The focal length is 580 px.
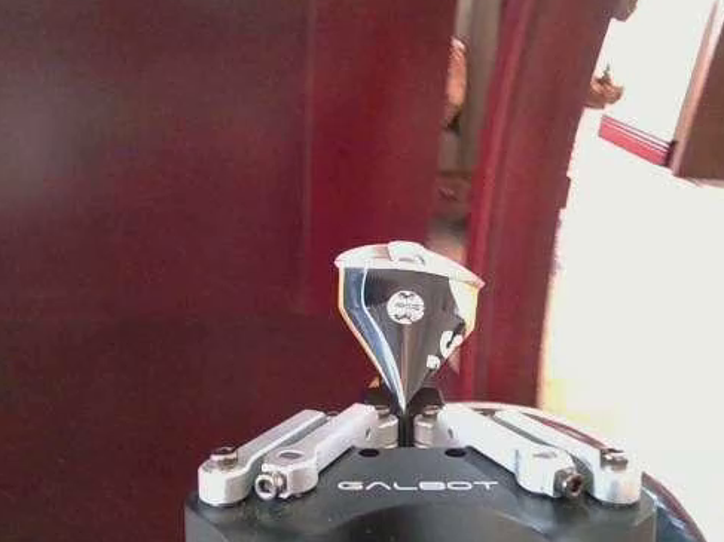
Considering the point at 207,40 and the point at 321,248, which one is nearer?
the point at 207,40

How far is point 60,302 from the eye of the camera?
81.7 centimetres

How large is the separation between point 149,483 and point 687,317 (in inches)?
37.55

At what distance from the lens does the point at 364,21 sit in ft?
2.361

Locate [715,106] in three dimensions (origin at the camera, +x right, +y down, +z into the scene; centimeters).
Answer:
(107.3, -50.1, 172.5)

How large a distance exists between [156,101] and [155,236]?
0.603 ft

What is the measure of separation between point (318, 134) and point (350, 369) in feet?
1.050

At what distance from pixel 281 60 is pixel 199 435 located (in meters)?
0.467

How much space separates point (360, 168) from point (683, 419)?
579 millimetres

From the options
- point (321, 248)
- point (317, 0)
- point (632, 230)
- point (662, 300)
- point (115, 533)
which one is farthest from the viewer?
point (632, 230)

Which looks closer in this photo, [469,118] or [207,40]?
[207,40]

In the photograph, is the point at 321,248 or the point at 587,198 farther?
the point at 587,198

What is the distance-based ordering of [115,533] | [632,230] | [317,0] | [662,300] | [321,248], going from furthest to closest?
[632,230]
[662,300]
[321,248]
[317,0]
[115,533]

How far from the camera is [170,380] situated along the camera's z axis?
2.463 ft

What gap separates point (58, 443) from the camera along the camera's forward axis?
0.642 meters

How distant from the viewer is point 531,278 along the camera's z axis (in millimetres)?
486

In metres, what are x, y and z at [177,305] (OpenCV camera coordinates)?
(-0.267, 0.049, 0.849)

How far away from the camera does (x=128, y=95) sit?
719 millimetres

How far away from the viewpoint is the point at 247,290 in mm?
857

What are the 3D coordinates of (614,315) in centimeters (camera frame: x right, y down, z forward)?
(46.4, 8.1, 105.6)

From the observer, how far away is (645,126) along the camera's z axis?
1988 mm

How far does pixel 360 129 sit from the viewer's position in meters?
0.782

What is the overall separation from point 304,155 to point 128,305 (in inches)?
13.11
